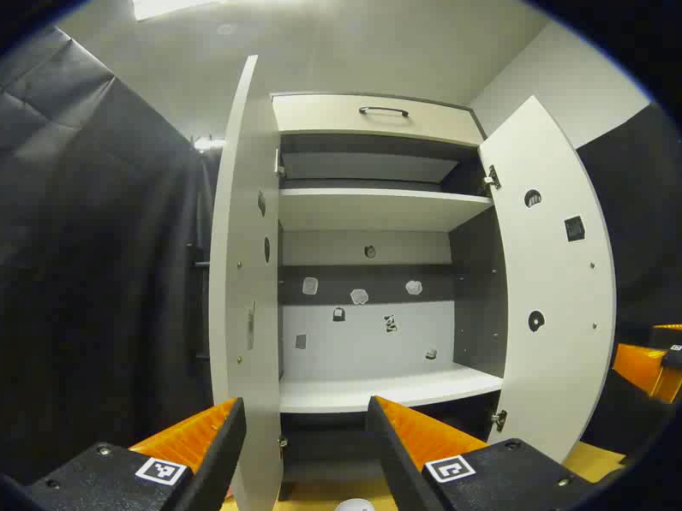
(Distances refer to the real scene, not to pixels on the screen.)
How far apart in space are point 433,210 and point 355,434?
65.2 centimetres

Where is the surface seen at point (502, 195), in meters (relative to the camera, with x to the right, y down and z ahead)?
(0.340, -0.146, 0.487)

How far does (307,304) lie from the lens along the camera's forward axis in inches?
26.39

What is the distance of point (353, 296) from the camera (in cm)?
68.8

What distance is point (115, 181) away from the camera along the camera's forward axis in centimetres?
54.7

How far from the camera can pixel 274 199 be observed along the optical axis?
0.44 meters

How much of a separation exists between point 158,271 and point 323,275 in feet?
1.73

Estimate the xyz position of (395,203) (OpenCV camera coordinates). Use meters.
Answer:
(0.116, -0.125, 0.559)

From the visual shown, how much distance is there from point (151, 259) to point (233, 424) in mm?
796

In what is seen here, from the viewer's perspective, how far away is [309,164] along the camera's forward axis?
26.63 inches

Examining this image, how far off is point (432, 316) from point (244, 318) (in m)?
0.58

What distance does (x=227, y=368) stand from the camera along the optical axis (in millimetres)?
175

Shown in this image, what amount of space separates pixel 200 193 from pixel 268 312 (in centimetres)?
90.0

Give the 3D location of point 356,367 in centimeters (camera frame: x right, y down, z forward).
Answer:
(4.8, 32.5, 64.9)

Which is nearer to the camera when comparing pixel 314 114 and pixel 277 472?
pixel 277 472

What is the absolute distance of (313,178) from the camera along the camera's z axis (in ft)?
2.48

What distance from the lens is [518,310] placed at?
43.1cm

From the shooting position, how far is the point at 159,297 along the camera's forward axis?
708 millimetres

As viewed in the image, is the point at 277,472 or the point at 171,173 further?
the point at 171,173

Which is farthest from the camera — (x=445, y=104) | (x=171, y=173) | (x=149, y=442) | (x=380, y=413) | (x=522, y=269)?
(x=171, y=173)

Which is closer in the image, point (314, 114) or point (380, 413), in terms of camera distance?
point (380, 413)

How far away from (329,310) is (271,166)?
0.42 metres

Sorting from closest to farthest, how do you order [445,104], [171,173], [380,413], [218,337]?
[380,413], [218,337], [445,104], [171,173]
